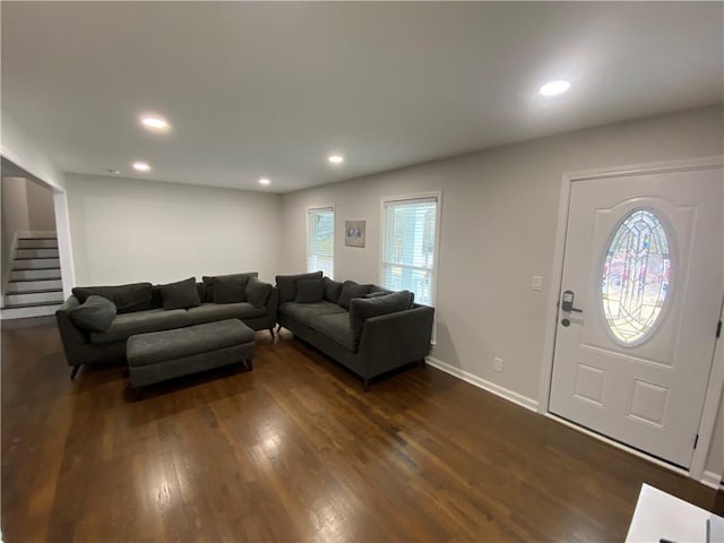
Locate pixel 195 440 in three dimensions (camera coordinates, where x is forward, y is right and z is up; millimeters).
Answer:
(2236, -1245, -1262)

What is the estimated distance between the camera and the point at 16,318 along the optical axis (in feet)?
16.5

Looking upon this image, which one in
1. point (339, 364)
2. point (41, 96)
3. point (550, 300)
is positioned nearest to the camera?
point (41, 96)

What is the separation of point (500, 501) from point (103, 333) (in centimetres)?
391

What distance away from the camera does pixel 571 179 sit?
2398mm

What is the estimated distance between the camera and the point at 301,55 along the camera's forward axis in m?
1.44

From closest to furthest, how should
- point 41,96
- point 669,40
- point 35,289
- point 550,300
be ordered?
point 669,40
point 41,96
point 550,300
point 35,289

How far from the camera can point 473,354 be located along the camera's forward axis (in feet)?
10.5

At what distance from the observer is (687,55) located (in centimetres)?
137

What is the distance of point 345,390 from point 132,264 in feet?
15.0

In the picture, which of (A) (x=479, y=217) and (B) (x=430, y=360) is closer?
(A) (x=479, y=217)

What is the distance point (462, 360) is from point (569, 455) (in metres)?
1.25

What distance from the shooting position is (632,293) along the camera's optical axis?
2.18 metres

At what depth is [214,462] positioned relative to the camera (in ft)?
6.66

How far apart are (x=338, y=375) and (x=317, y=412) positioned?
76 cm

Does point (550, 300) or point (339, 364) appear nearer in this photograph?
point (550, 300)

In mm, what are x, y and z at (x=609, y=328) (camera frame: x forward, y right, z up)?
(2295, 1893, -437)

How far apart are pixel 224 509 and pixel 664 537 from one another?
1.92m

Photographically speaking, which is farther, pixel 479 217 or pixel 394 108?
pixel 479 217

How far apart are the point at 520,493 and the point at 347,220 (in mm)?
3861

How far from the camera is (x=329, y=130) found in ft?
8.14

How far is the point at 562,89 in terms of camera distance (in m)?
1.72

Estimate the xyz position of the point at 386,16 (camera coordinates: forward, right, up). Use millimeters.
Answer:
(1163, 94, 990)
